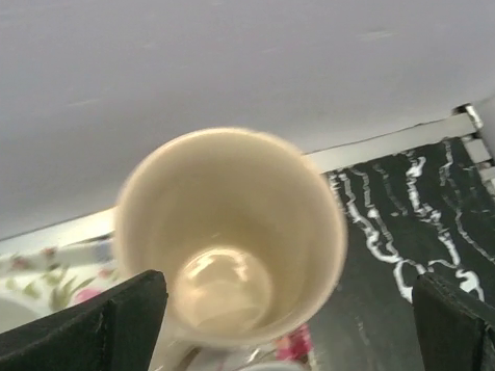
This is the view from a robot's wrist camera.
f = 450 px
> Along the horizontal axis, is the gripper to the left of the beige mug seen at <200, 208>? (Y/N)
N
> The beige mug seen at <200, 208> doesn't move. Which way, right or left, does the pink floral tray seen at <59, 275> need to travel in the image to reach it?
right
> Would the fingertips stop short of the beige mug seen at <200, 208> with the gripper advancing 10 centimetres? (Y/N)
N
> Is the beige mug seen at <200, 208> down or up from the pink floral tray seen at <59, 275> as it appears in the image?
up
